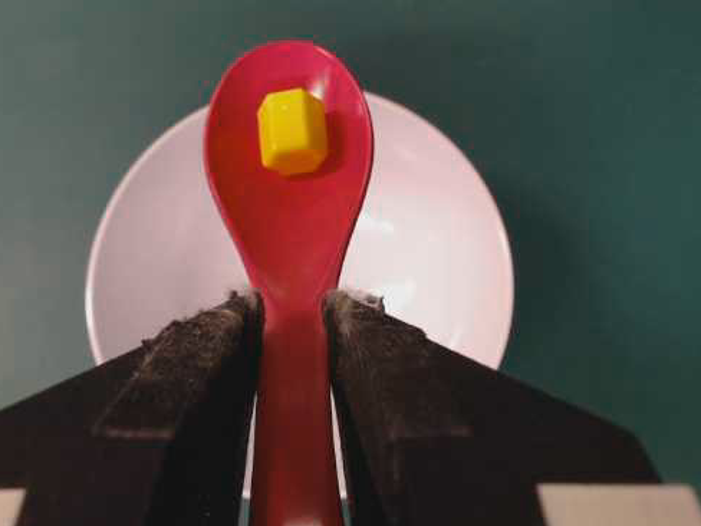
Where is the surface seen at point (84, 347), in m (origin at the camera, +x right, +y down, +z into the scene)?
(-0.116, 0.037, 0.402)

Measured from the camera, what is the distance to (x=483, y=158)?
416mm

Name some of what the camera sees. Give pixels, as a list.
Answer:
- spoon (288,229)
- yellow block (292,130)

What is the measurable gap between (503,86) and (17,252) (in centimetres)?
23.1

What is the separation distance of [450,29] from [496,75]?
0.031m

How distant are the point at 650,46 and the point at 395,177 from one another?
140 millimetres

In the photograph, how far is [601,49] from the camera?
1.404 ft

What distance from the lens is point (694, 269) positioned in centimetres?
39.9

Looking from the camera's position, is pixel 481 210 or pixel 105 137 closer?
pixel 481 210

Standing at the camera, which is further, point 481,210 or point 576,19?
point 576,19

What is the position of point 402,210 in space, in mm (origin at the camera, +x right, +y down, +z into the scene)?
(22, -22, 389)

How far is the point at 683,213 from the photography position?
0.406 metres

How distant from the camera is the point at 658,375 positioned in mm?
387

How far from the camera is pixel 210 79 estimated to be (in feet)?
1.420

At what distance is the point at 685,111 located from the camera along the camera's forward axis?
41.8 cm

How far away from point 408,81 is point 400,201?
7.0cm

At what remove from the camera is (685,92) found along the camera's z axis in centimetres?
42.1
